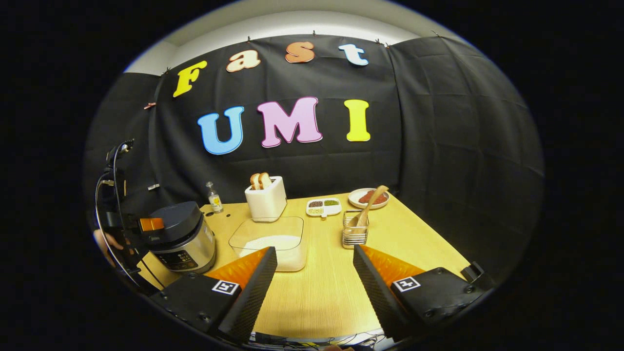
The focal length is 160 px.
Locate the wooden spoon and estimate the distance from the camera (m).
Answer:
(370,201), 0.456 m

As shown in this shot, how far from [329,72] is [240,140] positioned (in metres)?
0.76

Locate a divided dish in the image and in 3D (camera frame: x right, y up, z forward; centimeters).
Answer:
(323, 206), at (5.2, -14.4, 72.7)

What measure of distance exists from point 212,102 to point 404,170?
1.46 m

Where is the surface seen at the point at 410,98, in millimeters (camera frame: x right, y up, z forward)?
(732, 688, 841)

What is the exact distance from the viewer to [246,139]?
83.6cm

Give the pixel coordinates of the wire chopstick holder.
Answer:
[355,234]

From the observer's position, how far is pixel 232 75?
680mm

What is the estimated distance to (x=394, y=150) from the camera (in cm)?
100.1

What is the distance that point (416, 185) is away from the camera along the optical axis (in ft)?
3.10

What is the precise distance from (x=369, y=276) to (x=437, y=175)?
1069 mm

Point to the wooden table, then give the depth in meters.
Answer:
(312, 292), 0.286 meters

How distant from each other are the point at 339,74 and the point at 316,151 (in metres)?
0.63

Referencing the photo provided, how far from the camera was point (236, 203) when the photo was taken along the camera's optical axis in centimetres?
88.1

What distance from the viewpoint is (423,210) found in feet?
2.97

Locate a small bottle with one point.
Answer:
(213, 197)

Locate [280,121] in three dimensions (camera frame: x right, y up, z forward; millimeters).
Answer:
(-187, 380, 831)

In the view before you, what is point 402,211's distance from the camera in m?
0.60

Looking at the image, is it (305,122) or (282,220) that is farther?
(305,122)

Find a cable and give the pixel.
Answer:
(97, 209)

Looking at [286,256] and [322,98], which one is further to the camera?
[322,98]

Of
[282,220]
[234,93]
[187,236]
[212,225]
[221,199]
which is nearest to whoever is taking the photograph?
[187,236]

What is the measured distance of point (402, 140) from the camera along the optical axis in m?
0.99
